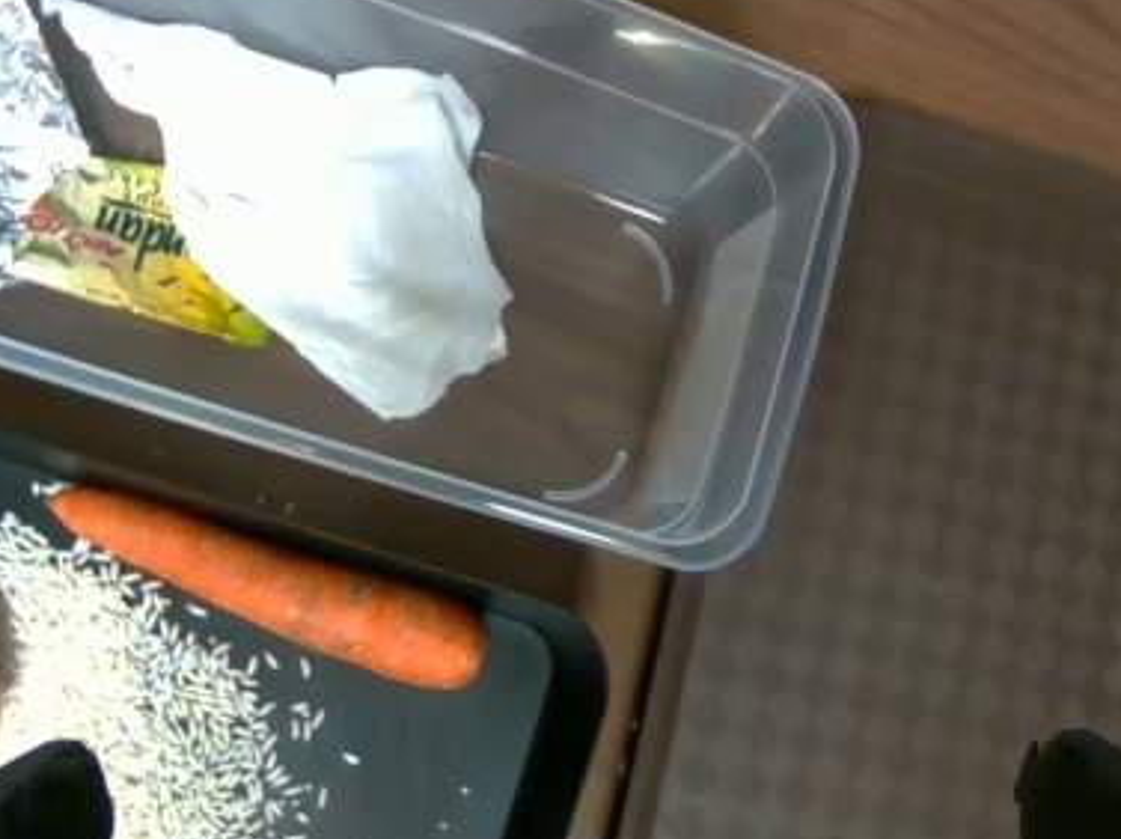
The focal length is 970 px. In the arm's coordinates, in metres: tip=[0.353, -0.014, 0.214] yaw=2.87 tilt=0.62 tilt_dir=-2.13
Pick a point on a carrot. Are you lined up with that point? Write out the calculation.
Carrot: pixel (379, 623)
Spot straight below the gripper: (433, 643)
Gap right in the picture ~ -0.015 m
Gap up in the picture ~ 0.006 m
Picture right, in the arm's axes = (cos(yaw), sin(yaw)) = (cos(2.87), sin(2.87)) = (-0.963, 0.268)
Picture up, in the arm's axes = (-sin(yaw), cos(yaw)) = (-0.268, -0.963)
Move = gap right * picture right + gap up * picture up = -0.015 * (-0.963, 0.268) + 0.006 * (-0.268, -0.963) = (0.013, -0.010) m
New position = tip + move = (0.353, -0.014) + (0.013, -0.010) = (0.366, -0.024) m
Length of the move = sqrt(0.013**2 + (-0.010)**2) = 0.016 m
Lined up (within 0.02 m)? 0.016 < 0.02, so yes
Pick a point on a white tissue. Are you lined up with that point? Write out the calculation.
White tissue: pixel (328, 206)
Spot straight below the gripper: (433, 643)
Gap right in the picture ~ -0.035 m
Gap up in the picture ~ 0.129 m
Picture right, in the arm's axes = (cos(yaw), sin(yaw)) = (cos(2.87), sin(2.87)) = (-0.963, 0.268)
Picture up, in the arm's axes = (-sin(yaw), cos(yaw)) = (-0.268, -0.963)
Move = gap right * picture right + gap up * picture up = -0.035 * (-0.963, 0.268) + 0.129 * (-0.268, -0.963) = (-0.001, -0.134) m
New position = tip + move = (0.353, -0.014) + (-0.001, -0.134) = (0.352, -0.148) m
Length of the move = sqrt((-0.001)**2 + (-0.134)**2) = 0.134 m
Lined up (within 0.02 m)? 0.134 >= 0.02, so no
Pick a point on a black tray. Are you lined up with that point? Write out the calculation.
Black tray: pixel (492, 739)
Spot straight below the gripper: (433, 643)
Gap right in the picture ~ 0.021 m
Gap up in the picture ~ -0.032 m
Picture right, in the arm's axes = (cos(yaw), sin(yaw)) = (cos(2.87), sin(2.87)) = (-0.963, 0.268)
Picture up, in the arm's axes = (-sin(yaw), cos(yaw)) = (-0.268, -0.963)
Move = gap right * picture right + gap up * picture up = 0.021 * (-0.963, 0.268) + (-0.032) * (-0.268, -0.963) = (-0.012, 0.036) m
New position = tip + move = (0.353, -0.014) + (-0.012, 0.036) = (0.341, 0.022) m
Length of the move = sqrt((-0.012)**2 + 0.036**2) = 0.038 m
Lined up (within 0.02 m)? 0.038 >= 0.02, so no
